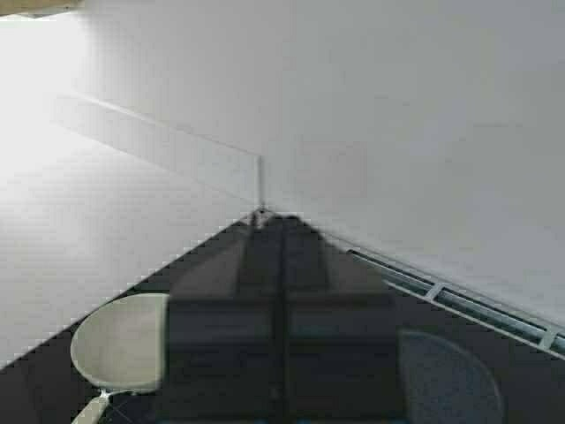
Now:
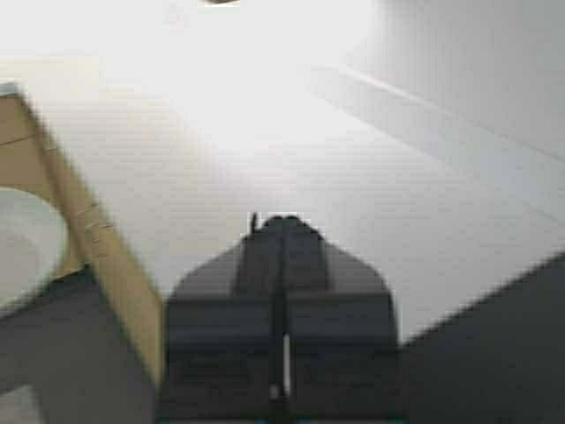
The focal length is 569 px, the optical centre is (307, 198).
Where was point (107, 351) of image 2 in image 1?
out of view
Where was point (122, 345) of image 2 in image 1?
out of view
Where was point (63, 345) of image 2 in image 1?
out of view
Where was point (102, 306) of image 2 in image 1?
out of view
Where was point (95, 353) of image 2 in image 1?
out of view
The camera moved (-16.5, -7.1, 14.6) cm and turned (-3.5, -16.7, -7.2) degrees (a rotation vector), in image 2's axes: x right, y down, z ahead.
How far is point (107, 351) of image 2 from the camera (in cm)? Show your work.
Same point in image 1: out of view, so can't triangulate
Estimated depth ≈ 156.3 cm
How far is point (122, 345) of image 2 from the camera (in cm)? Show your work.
Same point in image 1: out of view, so can't triangulate
Estimated depth ≈ 157.1 cm
